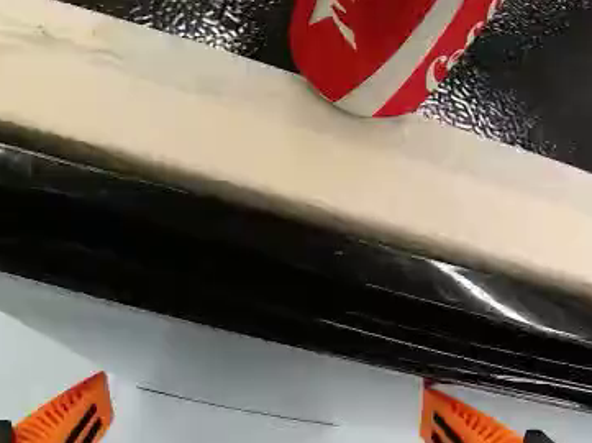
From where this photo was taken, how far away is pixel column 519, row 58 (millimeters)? 198
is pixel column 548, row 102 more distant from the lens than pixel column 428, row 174 yes
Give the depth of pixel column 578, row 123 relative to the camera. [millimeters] 190
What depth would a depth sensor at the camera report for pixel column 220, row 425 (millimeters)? 795
